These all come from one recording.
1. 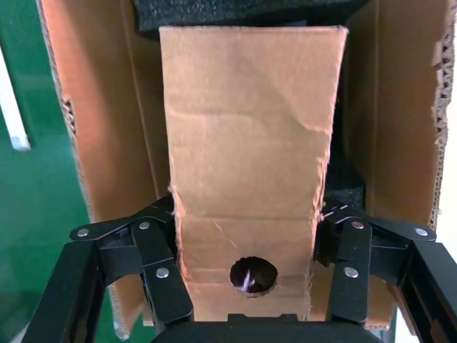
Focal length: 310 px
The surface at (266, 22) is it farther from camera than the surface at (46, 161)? no
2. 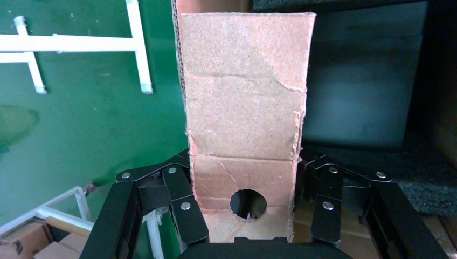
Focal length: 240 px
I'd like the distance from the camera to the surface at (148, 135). 1282 mm
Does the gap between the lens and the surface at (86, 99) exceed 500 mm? yes
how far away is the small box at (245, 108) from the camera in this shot 113 mm
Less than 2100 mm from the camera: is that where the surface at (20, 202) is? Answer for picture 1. yes
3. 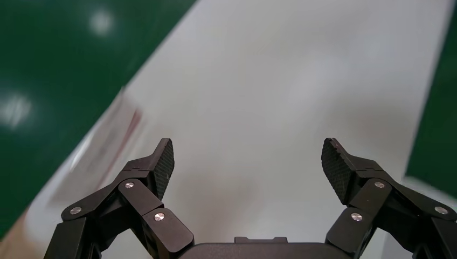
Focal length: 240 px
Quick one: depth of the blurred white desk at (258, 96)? 450 mm
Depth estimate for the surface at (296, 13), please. 514 mm
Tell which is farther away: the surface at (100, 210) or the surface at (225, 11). the surface at (225, 11)
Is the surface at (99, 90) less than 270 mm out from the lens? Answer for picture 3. no
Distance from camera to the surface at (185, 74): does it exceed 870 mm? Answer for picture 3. no
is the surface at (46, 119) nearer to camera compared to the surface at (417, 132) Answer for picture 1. no
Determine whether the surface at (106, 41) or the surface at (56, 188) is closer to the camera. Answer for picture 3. the surface at (56, 188)
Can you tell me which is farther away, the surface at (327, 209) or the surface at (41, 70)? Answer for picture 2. the surface at (41, 70)
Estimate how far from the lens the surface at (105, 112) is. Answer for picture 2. 1329 mm
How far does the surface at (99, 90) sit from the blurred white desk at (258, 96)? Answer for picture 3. 328 mm
